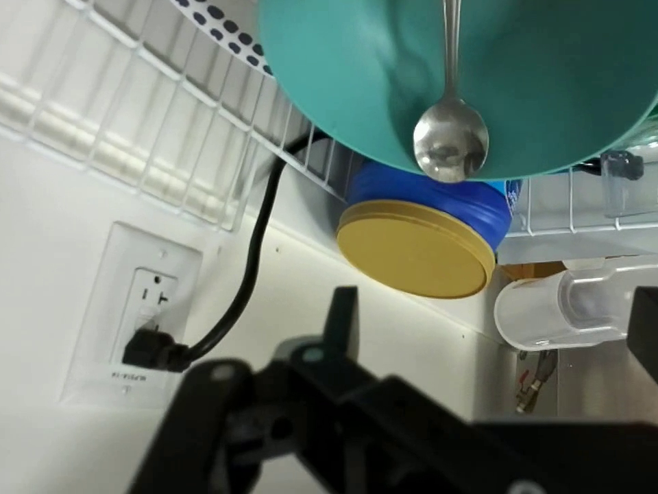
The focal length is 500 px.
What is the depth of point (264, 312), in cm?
46.2
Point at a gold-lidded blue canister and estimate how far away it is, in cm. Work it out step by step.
Pixel: (419, 245)
Opposite edges: (340, 218), (499, 246)
Apparent size = √((499 - 340)² + (246 - 218)²) = 161 px
Actual size ≈ 14.7 cm
Depth = focal length · actual size / apparent size = 500 · 14.7 / 161 = 45.7 cm
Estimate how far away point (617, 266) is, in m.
0.530
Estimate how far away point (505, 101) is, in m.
0.285
